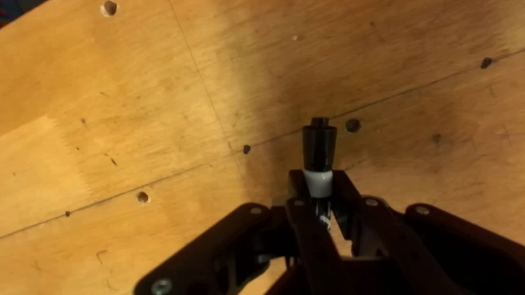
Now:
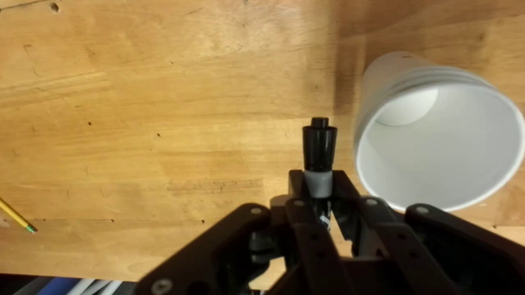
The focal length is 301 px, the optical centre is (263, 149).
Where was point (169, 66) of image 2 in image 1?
hidden
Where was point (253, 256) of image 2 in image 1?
on the gripper
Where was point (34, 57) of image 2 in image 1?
[110, 266]
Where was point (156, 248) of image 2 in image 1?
out of view
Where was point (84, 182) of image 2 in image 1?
out of view
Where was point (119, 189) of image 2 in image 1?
out of view
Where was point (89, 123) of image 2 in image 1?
out of view
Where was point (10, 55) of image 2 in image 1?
[77, 269]
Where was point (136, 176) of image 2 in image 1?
out of view
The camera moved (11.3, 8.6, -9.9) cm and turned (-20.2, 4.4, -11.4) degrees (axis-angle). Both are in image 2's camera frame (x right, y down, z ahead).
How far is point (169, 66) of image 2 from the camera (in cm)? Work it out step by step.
Same point in image 1: hidden, so can't triangulate
Depth by eye ≈ 32.3 cm
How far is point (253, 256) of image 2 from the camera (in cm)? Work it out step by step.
Same point in image 1: it moves with the camera, so can't triangulate
Depth by eye ≈ 12.0 cm
